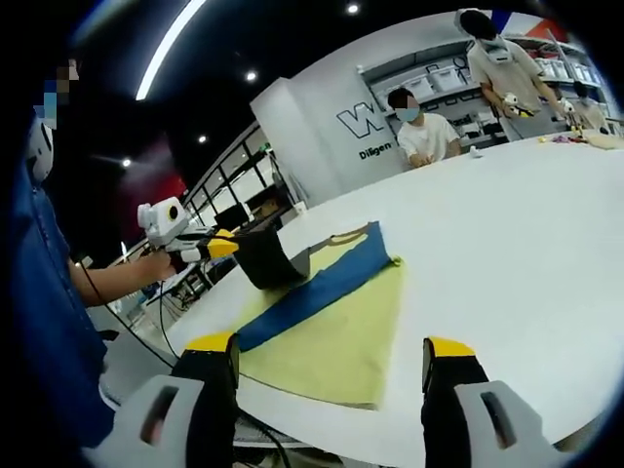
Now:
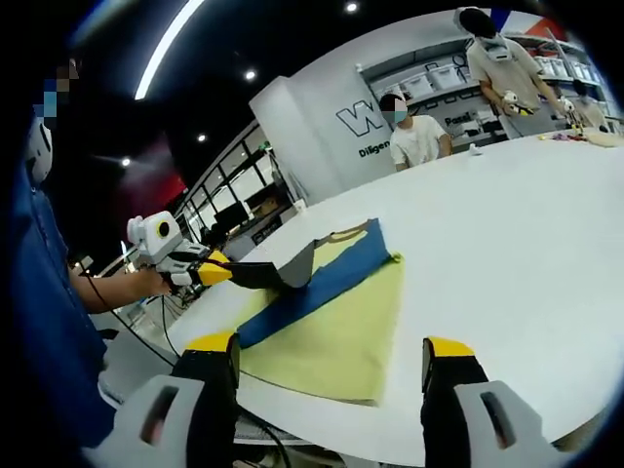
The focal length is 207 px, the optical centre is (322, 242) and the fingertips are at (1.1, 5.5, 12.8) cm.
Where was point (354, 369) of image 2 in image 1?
[354, 373]
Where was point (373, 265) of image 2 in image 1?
[374, 269]
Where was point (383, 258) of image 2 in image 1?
[383, 262]
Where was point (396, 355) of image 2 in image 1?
[396, 357]
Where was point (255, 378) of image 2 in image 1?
[255, 381]
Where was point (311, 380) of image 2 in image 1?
[311, 384]
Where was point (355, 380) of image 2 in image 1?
[355, 384]
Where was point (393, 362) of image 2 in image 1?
[393, 365]
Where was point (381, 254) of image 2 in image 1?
[382, 258]
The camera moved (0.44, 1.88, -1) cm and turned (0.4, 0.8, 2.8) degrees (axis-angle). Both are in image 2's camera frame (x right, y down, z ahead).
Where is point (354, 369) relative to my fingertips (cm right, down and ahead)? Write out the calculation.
In image 1: (354, 373)
Lens distortion: too large to triangulate
Estimated depth: about 18.1 cm
Right of the camera: about 3.3 cm
Down from the camera: about 13.0 cm
Offset = (right, down, depth) - fingertips = (3.3, 13.0, 18.1) - (1.1, 5.5, 12.8) = (2.2, 7.5, 5.3) cm
Would closing now pinch that exact spot? no
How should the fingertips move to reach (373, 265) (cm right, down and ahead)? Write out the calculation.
In image 1: (374, 269)
Lens distortion: small
Corrected for the turn = (374, 269) rotated by (-0.4, -0.8, -2.8) degrees = (372, 268)
Parallax in y = 268 - 265 = 3 px, too small to triangulate
Estimated depth: about 33.8 cm
Right of the camera: about 8.7 cm
Down from the camera: about 3.9 cm
Offset = (right, down, depth) - fingertips = (8.7, 3.9, 33.8) - (1.1, 5.5, 12.8) = (7.6, -1.6, 21.0) cm
Would closing now pinch that exact spot? no
